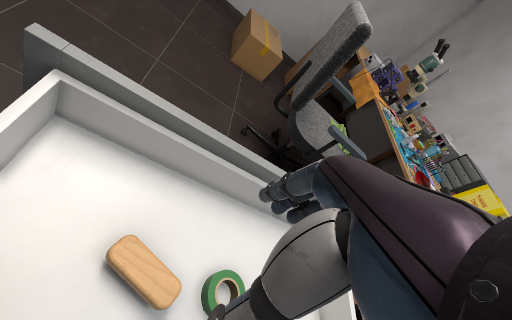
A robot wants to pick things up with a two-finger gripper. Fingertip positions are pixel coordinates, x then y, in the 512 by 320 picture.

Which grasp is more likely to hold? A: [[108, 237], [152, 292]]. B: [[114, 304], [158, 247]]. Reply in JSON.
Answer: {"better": "B", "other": "finger_hits_object"}

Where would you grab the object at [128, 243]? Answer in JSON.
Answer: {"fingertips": [[118, 296], [158, 255]]}

